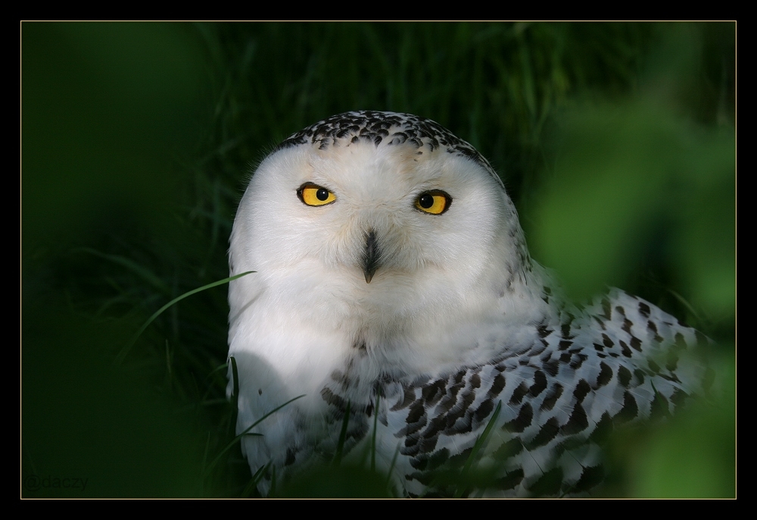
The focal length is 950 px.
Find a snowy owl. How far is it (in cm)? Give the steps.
Position in the image: (425, 324)
Edge pixels: (236, 225), (664, 415)
Size in the image = sqrt((664 - 236)**2 + (415 - 225)**2) = 468 px
Real size ~ 26.0 cm
Depth = focal length * real size / size in the image = 950 * 26.0 / 468 = 52.8 cm
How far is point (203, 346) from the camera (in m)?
0.703
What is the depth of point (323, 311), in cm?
53.8
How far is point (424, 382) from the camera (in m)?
0.524
